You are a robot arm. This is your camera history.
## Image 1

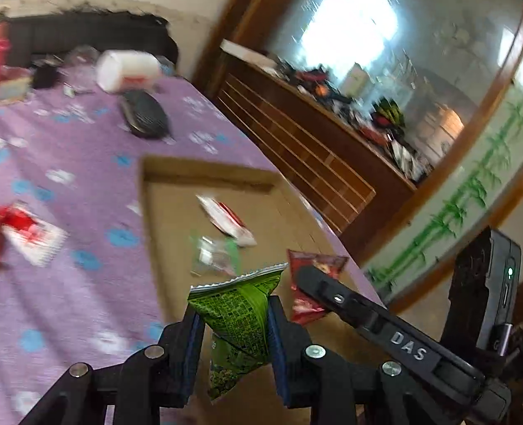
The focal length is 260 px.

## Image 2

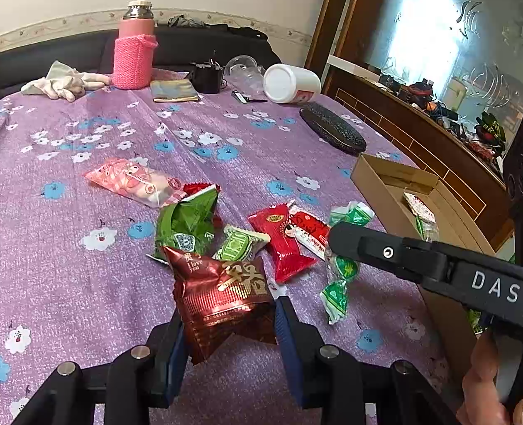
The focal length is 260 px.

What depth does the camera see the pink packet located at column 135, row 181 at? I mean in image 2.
Roughly 18.9 centimeters from the viewpoint.
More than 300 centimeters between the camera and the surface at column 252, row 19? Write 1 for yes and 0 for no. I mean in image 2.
0
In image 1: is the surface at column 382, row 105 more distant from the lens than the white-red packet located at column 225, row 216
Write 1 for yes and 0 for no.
1
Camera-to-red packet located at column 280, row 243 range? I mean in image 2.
The red packet located at column 280, row 243 sits about 18.3 centimeters away.
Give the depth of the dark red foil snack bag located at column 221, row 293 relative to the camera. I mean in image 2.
Approximately 9.9 centimeters.
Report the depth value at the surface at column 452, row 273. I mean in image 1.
That's 71.2 centimeters.
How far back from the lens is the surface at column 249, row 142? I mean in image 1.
Looks like 48.2 centimeters.
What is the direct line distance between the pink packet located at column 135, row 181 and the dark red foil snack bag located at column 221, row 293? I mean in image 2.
approx 13.8 centimeters
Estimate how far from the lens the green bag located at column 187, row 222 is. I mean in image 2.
That's 15.9 centimeters.
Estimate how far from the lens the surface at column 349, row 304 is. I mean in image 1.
The camera is 14.4 centimeters from the surface at column 349, row 304.
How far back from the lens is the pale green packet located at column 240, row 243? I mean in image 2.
Maybe 16.7 centimeters.
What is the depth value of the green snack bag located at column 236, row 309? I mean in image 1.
Roughly 10.0 centimeters.
